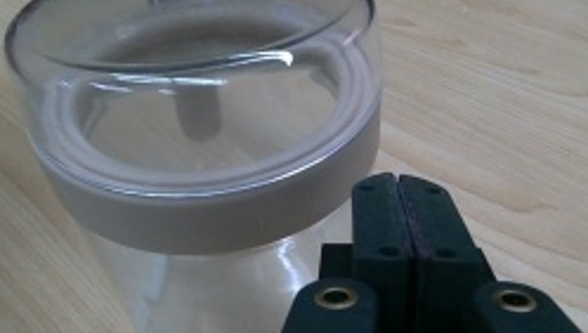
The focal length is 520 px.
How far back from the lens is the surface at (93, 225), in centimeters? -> It's roughly 11.3 centimeters from the lens.
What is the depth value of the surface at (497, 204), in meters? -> The camera is 0.211 meters from the surface at (497, 204).
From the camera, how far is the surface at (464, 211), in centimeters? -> Maybe 20.9 centimeters.
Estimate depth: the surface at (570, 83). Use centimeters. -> Looks like 27.4 centimeters.
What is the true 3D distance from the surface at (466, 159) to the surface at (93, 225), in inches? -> Roughly 6.8 inches.
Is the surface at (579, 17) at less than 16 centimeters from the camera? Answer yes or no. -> No
